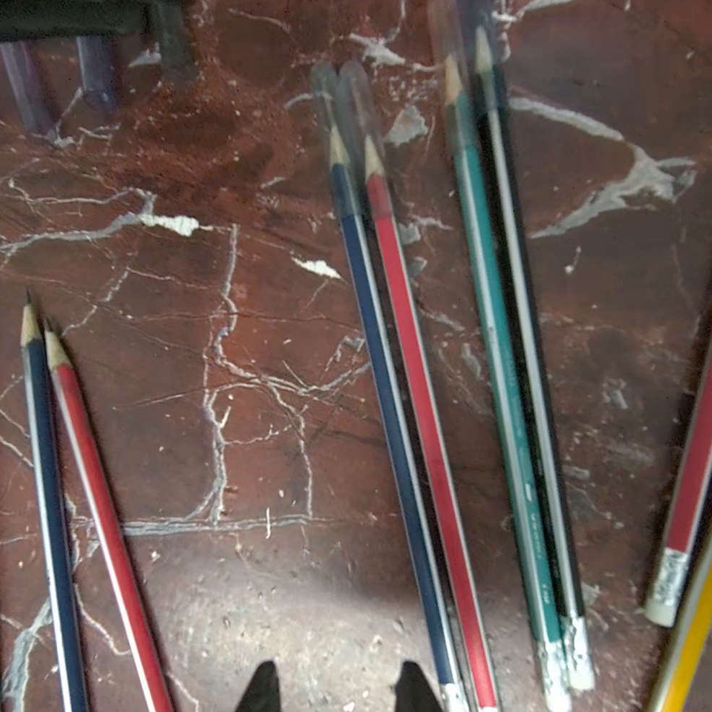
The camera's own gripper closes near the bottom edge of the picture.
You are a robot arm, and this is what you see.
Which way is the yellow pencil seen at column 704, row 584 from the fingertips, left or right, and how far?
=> Right: 9.9 centimetres
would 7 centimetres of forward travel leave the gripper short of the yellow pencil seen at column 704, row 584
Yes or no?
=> No
